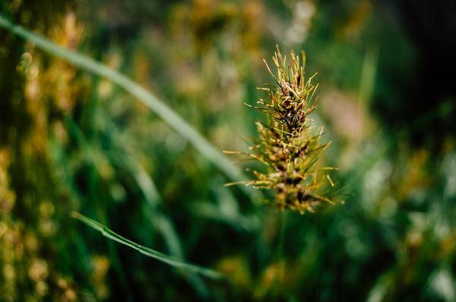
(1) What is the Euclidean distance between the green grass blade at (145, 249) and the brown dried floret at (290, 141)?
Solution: I get 2.2 inches.
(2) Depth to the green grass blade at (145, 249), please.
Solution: Roughly 5.7 inches from the viewpoint.
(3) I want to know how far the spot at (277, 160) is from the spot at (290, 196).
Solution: roughly 0.6 inches
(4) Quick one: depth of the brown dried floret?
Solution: Close to 5.1 inches.
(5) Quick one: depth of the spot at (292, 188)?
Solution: Approximately 5.6 inches.
